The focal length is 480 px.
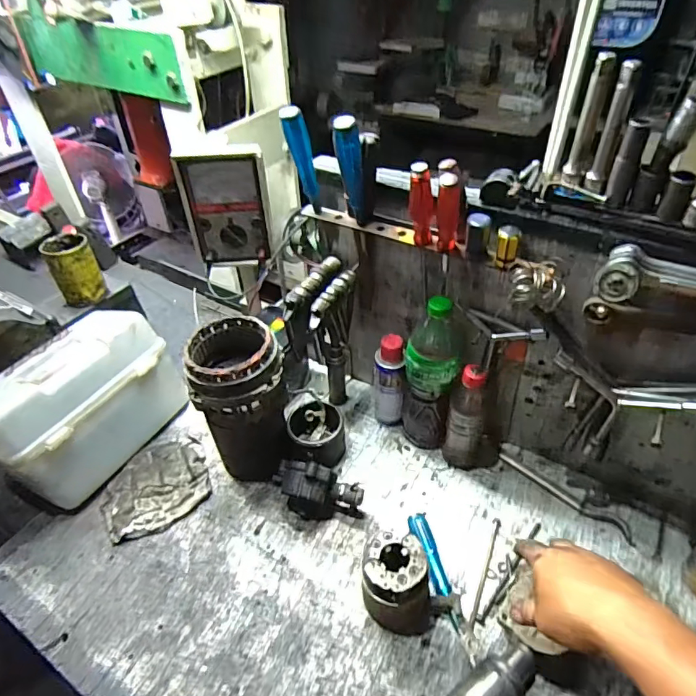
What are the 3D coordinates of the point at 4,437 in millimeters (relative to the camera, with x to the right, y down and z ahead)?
(-441, 115, 615)

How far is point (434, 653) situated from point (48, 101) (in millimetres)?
1678

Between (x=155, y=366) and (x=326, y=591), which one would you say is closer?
(x=326, y=591)

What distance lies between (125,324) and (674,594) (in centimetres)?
85.6

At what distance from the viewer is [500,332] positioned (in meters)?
0.620

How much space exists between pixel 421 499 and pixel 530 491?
6.41 inches

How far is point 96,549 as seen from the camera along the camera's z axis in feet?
2.224

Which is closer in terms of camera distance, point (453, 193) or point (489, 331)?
point (453, 193)

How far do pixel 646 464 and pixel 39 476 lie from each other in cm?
82.9

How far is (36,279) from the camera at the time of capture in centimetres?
124.8

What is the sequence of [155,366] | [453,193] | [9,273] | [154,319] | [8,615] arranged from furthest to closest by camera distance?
[9,273]
[154,319]
[155,366]
[8,615]
[453,193]

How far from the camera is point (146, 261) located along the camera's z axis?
5.366 ft

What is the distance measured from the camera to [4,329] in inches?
29.83

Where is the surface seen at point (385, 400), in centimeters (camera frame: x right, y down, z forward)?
(6.1, 8.6, 78.5)

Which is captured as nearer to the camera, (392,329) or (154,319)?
(392,329)

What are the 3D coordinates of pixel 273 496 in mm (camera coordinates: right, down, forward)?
(-113, 225, 727)

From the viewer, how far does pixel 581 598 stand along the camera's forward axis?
15.47 inches

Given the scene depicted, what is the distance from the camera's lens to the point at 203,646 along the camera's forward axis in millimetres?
582

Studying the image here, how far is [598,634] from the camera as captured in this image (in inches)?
14.76

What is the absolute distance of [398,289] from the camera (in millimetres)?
691

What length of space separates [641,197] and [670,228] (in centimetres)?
4.1

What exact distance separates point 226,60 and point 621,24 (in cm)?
195.6

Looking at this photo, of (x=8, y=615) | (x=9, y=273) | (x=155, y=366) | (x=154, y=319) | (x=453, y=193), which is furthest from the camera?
(x=9, y=273)
